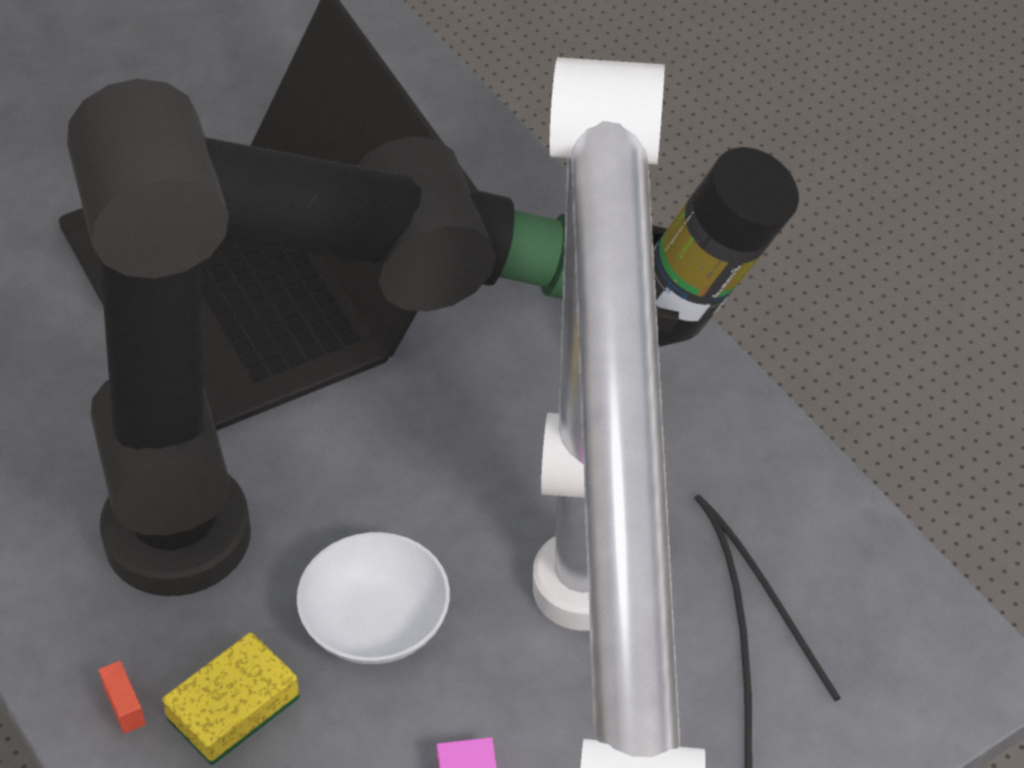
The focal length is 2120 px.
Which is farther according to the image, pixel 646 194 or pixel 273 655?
pixel 273 655

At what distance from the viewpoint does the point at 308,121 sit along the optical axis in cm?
211.0

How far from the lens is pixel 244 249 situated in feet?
6.88

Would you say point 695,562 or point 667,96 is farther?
point 667,96

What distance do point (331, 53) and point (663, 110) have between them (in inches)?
44.73

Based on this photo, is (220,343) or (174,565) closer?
(174,565)

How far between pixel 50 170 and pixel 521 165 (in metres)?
0.49

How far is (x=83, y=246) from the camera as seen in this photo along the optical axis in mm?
2101

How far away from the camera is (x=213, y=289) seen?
2.06 metres

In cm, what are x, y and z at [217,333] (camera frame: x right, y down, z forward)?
(-28.2, -4.8, 202.9)

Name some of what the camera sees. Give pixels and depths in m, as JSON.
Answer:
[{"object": "bowl", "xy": [373, 597], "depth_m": 1.849}, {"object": "bottle", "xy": [720, 236], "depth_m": 1.712}]

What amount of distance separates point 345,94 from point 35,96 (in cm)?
39.6

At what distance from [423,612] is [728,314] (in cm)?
115.5

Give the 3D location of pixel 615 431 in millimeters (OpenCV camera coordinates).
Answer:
(65, 30, 1324)

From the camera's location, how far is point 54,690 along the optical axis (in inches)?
70.62

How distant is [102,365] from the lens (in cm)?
202.0

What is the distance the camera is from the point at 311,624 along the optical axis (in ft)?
5.93

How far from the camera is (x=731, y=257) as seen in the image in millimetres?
1729
